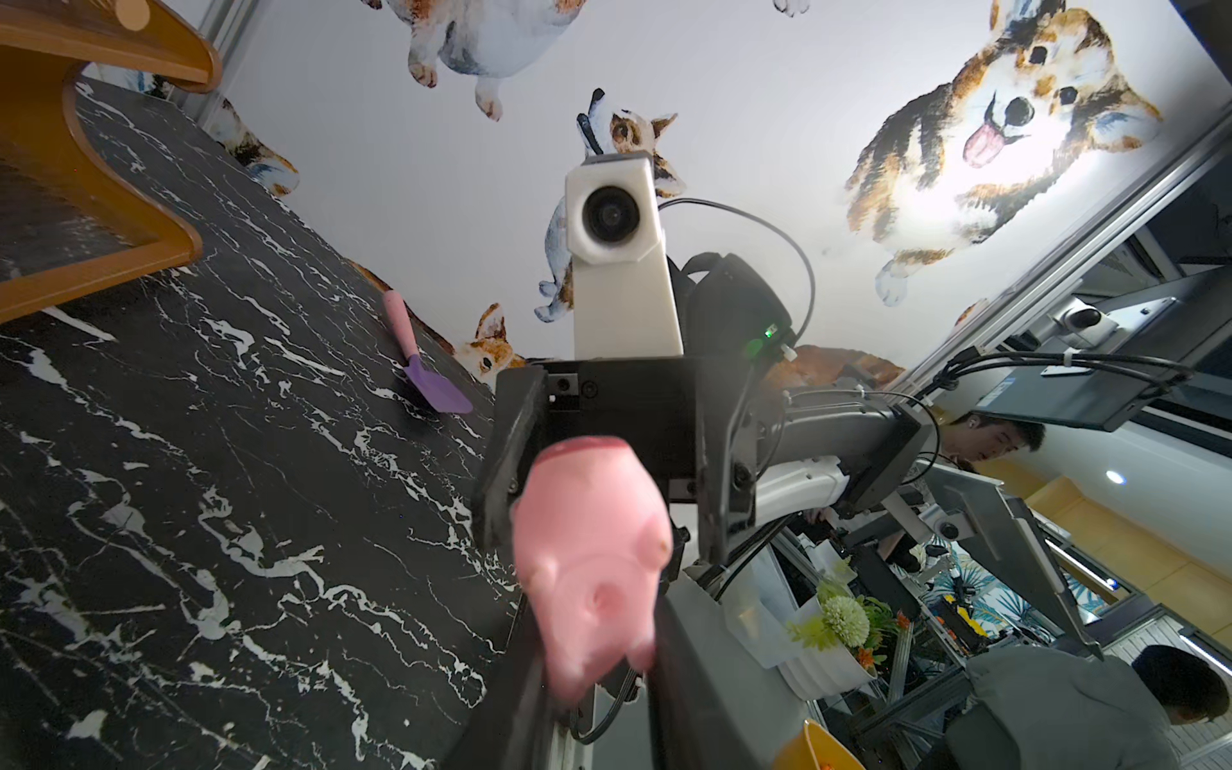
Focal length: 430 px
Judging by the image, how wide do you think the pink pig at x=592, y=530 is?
About 2.5cm across.

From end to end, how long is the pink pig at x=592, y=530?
3.6cm or so.

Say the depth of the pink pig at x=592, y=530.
The camera is 6.9cm from the pink pig at x=592, y=530.

